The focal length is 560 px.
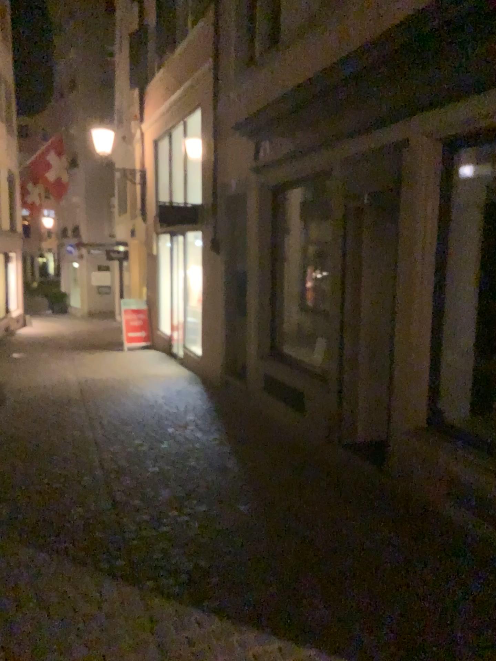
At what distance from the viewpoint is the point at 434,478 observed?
3.72 m

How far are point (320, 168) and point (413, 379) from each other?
6.82 ft

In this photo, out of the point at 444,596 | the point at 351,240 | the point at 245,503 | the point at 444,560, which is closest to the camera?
the point at 444,596

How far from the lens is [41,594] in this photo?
280cm

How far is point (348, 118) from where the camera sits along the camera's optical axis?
451 centimetres

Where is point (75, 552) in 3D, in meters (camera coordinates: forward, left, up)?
(3.23, 1.00, -1.33)

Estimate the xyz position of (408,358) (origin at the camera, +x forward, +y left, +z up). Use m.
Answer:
(3.99, -1.15, -0.26)

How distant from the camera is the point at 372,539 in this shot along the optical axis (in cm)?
332

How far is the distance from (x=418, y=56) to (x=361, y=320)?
2.18 meters

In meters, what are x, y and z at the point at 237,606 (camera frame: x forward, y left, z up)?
(2.66, 0.04, -1.36)

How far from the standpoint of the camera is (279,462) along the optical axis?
185 inches

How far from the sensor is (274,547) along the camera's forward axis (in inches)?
128

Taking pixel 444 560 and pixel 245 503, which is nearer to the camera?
pixel 444 560

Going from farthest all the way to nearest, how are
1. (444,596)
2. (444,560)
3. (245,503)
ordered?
(245,503) > (444,560) > (444,596)

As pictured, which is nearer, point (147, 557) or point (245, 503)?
point (147, 557)

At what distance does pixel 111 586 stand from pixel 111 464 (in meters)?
1.89

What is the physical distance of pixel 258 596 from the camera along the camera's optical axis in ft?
9.02

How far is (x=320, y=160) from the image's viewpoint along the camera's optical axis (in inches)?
193

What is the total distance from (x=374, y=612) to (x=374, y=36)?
3.56 meters

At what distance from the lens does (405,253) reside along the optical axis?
3.95 meters

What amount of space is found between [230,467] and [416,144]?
286cm

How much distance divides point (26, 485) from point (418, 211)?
3501 mm

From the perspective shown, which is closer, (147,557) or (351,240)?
(147,557)
